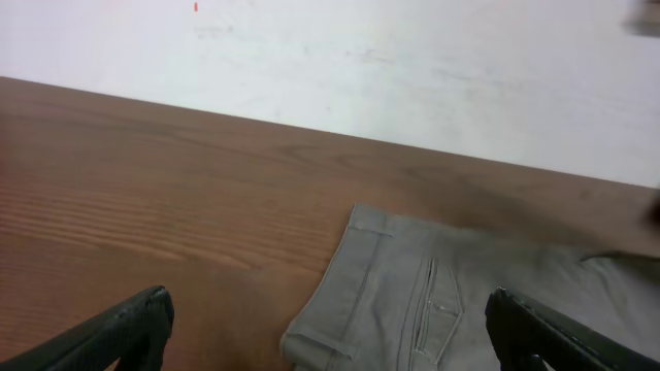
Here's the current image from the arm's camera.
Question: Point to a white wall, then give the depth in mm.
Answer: column 361, row 62, 530 millimeters

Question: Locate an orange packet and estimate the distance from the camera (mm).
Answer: Not found

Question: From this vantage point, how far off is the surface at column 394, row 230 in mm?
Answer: 398 millimeters

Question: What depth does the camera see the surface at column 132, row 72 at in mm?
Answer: 524 millimeters

